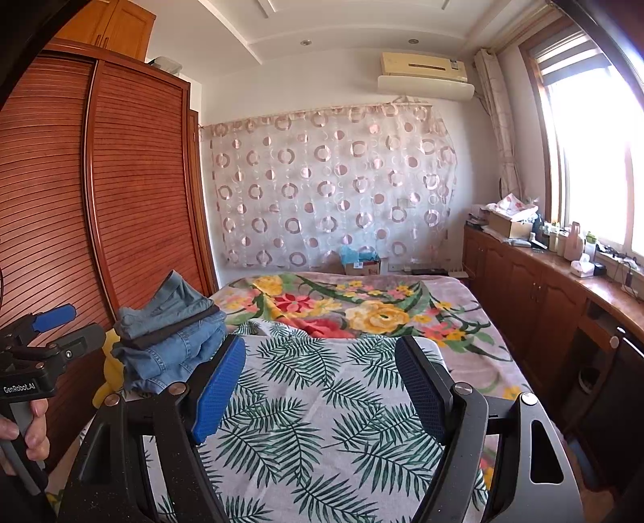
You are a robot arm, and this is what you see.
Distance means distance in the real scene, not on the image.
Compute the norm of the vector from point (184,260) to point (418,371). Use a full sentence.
As the crow flies, point (184,260) to point (418,371) is 137.2 centimeters.

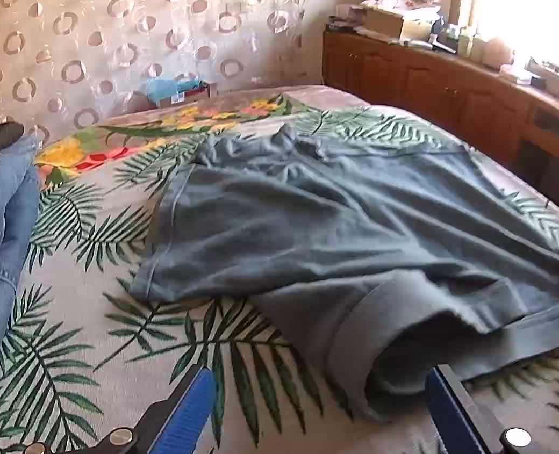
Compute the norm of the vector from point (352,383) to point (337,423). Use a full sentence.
As the crow flies, point (352,383) to point (337,423) is 2.3 centimeters.

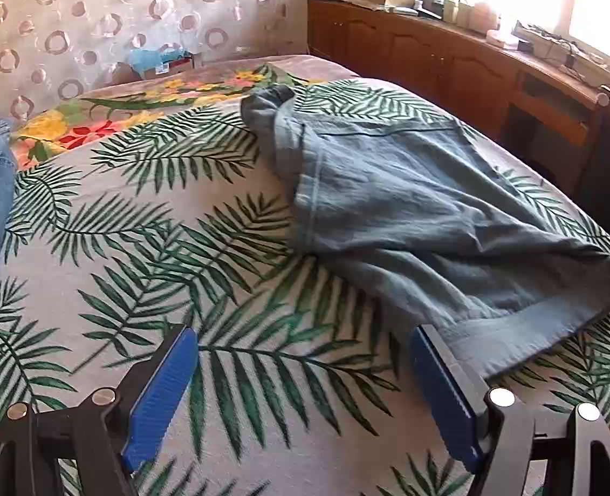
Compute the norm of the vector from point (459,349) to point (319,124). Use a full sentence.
As the crow flies, point (459,349) to point (319,124) is 25.0 centimeters.

